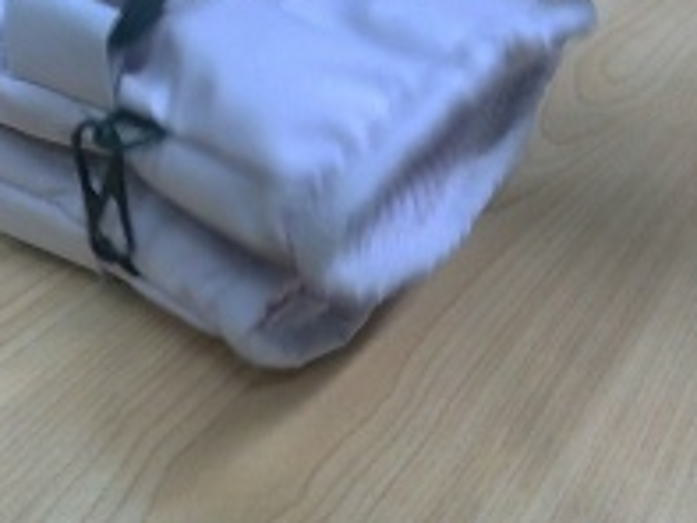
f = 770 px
the gloves @ (x=281, y=104) depth estimate: 13 centimetres
closest between point (x=288, y=394) and point (x=422, y=284): point (x=288, y=394)
the gloves @ (x=281, y=104) → point (x=26, y=397) length: 7 centimetres
true distance point (x=422, y=284) to point (x=263, y=404): 5 centimetres
camera range to point (x=114, y=478): 13 centimetres
point (x=263, y=404) observed depth: 15 centimetres
lens-to-point (x=65, y=196) distance: 16 centimetres
point (x=26, y=397) or point (x=596, y=256) in front: point (x=26, y=397)
